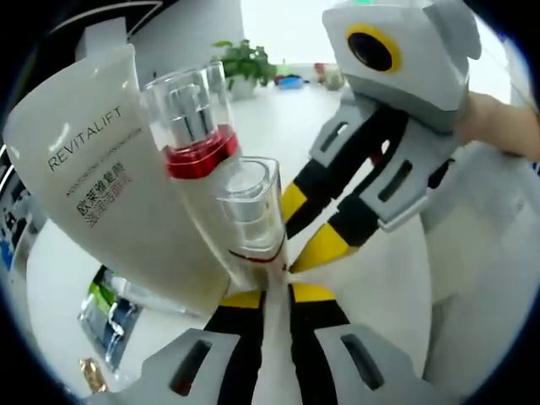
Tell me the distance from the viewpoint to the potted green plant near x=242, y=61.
about 0.610 m

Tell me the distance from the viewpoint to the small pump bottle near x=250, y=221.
about 0.066 m

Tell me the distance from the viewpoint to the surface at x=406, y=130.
about 0.074 m

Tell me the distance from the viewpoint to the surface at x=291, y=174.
about 0.274 m

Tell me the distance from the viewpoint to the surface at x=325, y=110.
about 0.530 m

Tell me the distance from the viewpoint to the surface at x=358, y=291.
about 0.138 m

